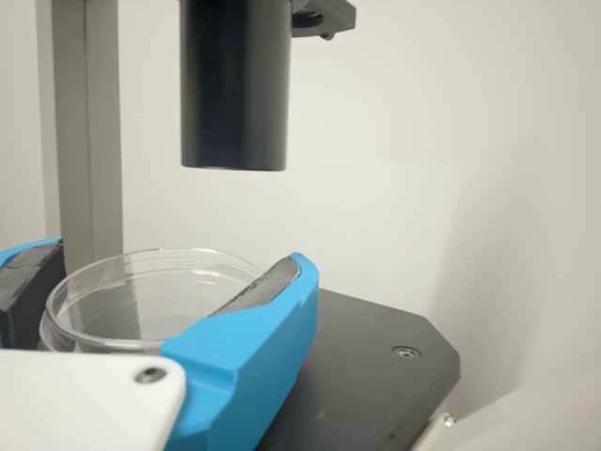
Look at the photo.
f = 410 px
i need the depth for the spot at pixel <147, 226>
Somewhere near 640 mm.
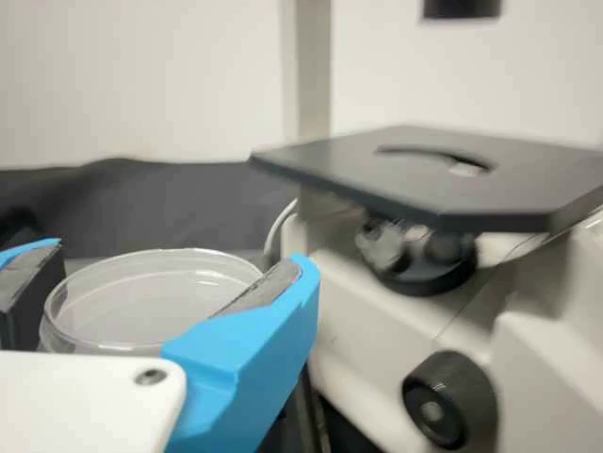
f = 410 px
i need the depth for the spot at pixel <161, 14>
Somewhere near 974 mm.
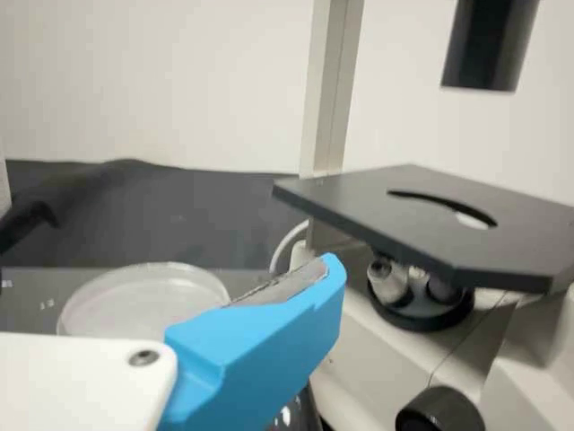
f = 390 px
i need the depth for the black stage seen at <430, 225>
Somewhere near 246 mm.
